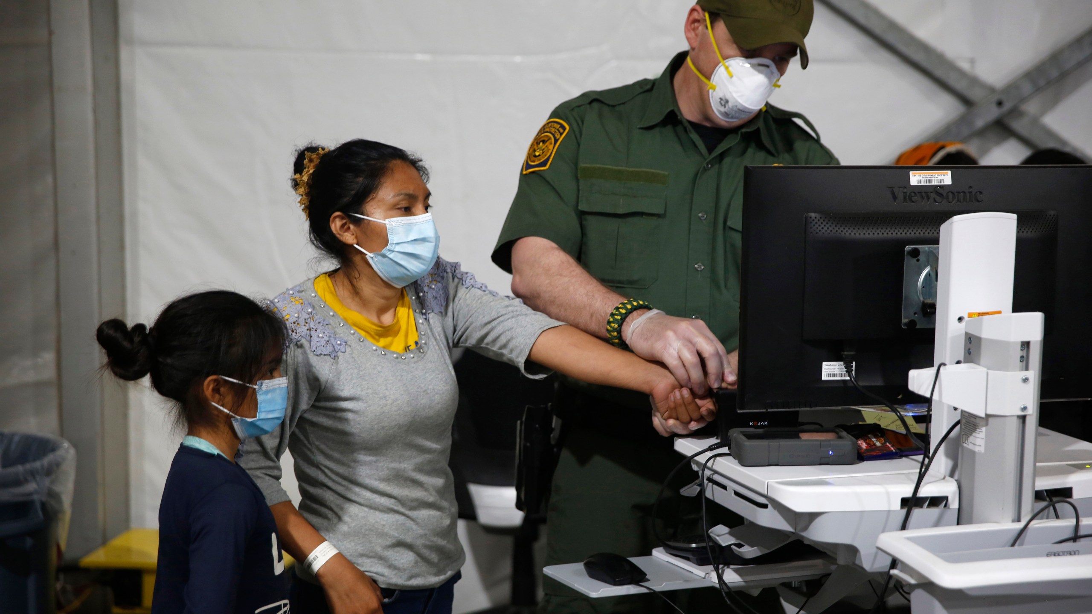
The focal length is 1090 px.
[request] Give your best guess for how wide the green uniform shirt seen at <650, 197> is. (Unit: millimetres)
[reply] around 549 millimetres
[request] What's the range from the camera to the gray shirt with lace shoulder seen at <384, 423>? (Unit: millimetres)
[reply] around 1539 millimetres
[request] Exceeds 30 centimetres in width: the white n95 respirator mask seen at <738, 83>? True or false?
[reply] false
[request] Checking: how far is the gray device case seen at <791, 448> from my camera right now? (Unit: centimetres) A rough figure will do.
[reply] around 140 centimetres
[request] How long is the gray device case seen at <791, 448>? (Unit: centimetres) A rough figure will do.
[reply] around 16 centimetres
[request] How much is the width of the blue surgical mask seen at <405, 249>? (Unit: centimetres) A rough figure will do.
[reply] around 14 centimetres
